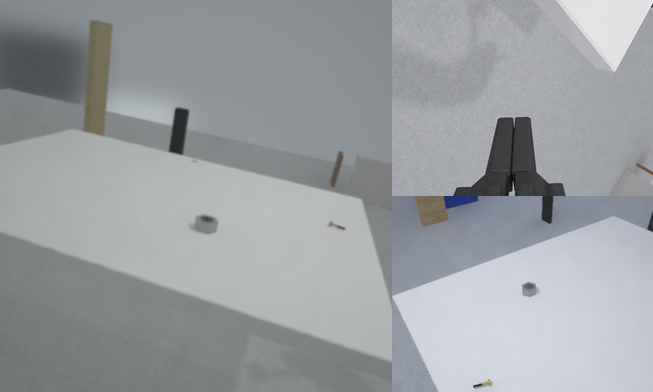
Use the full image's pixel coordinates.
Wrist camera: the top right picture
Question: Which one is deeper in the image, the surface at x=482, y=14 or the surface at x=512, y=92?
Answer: The surface at x=512, y=92.

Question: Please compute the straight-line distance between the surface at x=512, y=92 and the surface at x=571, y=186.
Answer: Roughly 1219 mm.

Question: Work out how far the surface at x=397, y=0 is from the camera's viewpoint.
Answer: Roughly 672 mm.

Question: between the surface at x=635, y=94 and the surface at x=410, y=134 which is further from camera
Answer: The surface at x=635, y=94.

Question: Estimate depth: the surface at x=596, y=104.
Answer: Roughly 1535 mm.

